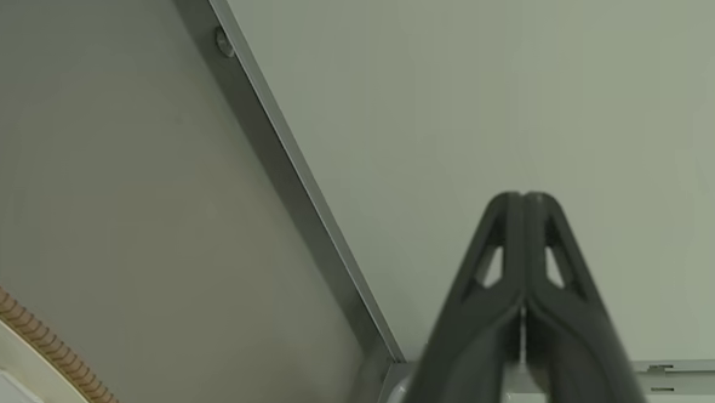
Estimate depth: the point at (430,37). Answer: 597 millimeters.
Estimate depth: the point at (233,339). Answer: 748 millimeters.
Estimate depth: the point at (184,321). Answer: 688 millimeters.
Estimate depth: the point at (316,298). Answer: 902 millimeters.
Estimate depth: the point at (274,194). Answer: 839 millimeters.
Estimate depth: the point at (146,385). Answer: 640 millimeters.
